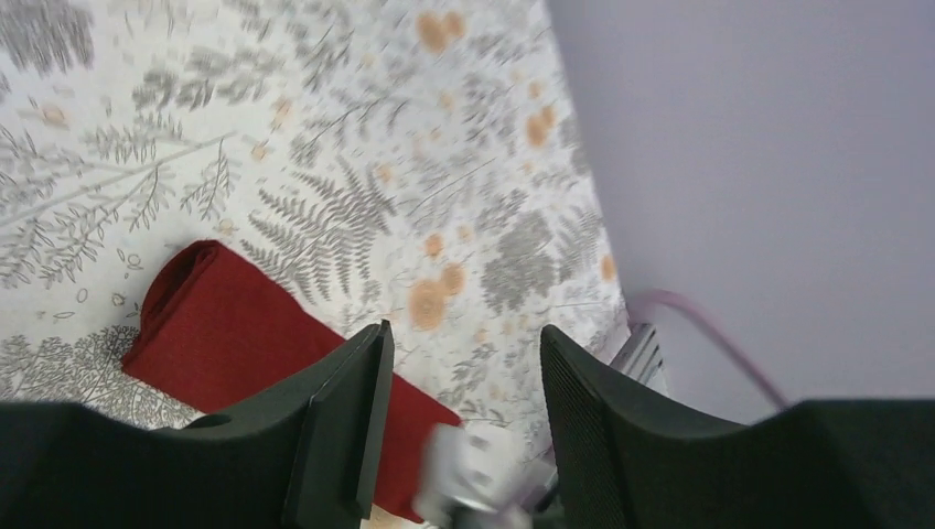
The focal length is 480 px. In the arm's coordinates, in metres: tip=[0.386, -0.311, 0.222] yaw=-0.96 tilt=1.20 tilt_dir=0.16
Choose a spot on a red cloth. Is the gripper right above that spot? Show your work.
Red cloth: at (232, 336)
Where the gripper would land: (228, 328)
Offset right in the image ≈ 0.002 m
Offset up in the image ≈ -0.004 m
Image right, in the arm's axes = (cos(yaw), sin(yaw)) = (cos(-0.96), sin(-0.96)) = (0.574, -0.819)
Image up, in the arm's axes = (-sin(yaw), cos(yaw)) = (0.819, 0.574)
Move = offset right · image right + offset up · image up = 0.002 · (0.574, -0.819) + (-0.004) · (0.819, 0.574) = (-0.002, -0.004) m
New position = tip + move = (0.386, -0.311) + (-0.002, -0.004) = (0.384, -0.315) m
Distance to move = √((-0.002)² + (-0.004)²) = 0.004 m
Lined up (within 0.02 m)? 0.004 < 0.02, so yes
